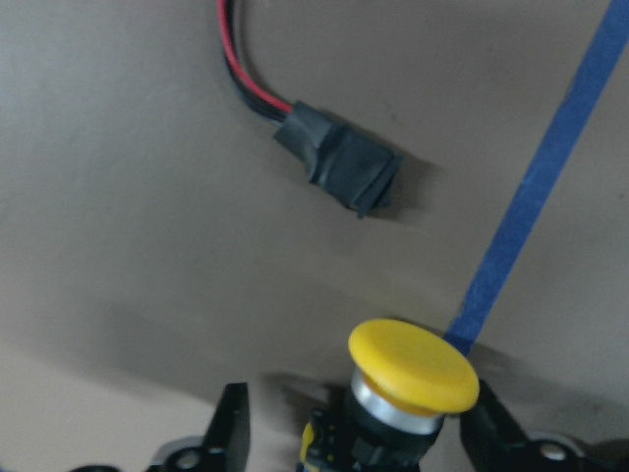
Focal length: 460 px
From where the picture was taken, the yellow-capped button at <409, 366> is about 12 centimetres away.
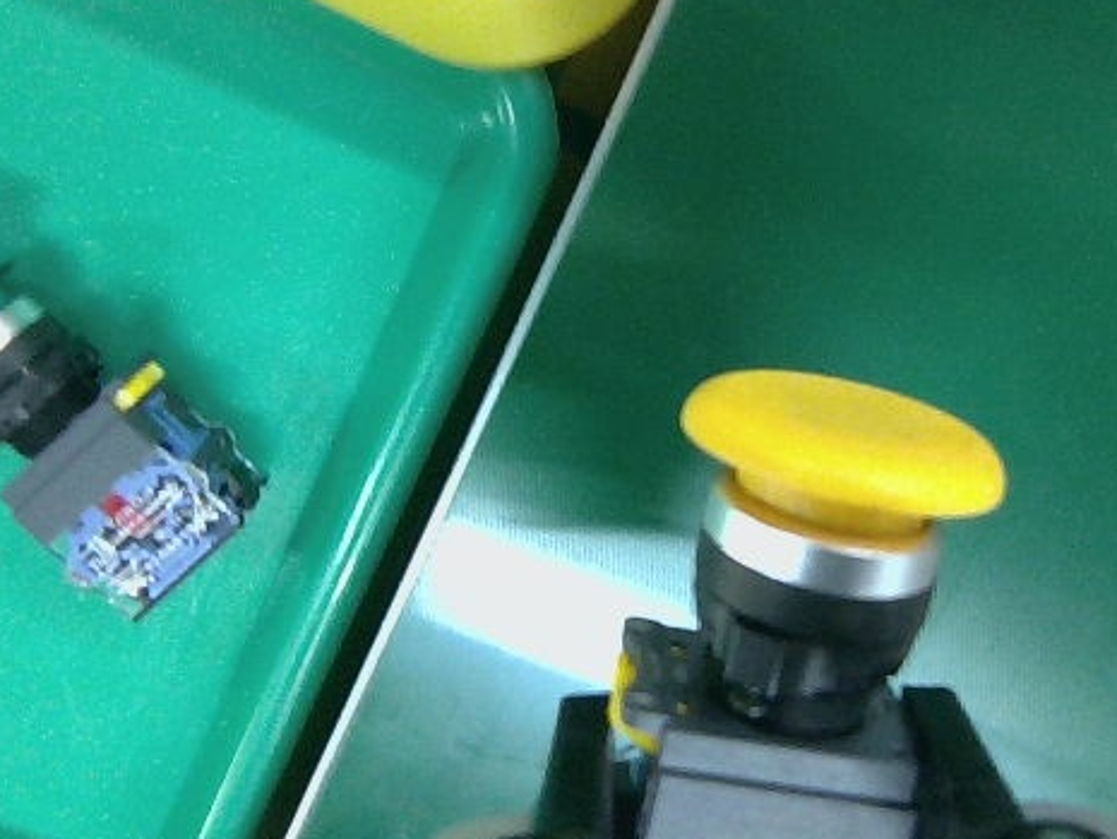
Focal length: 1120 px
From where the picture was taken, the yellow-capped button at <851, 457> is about 13 centimetres away.
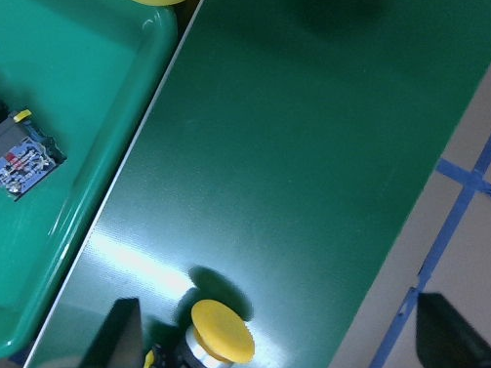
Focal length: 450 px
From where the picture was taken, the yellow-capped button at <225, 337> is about 23 centimetres away.
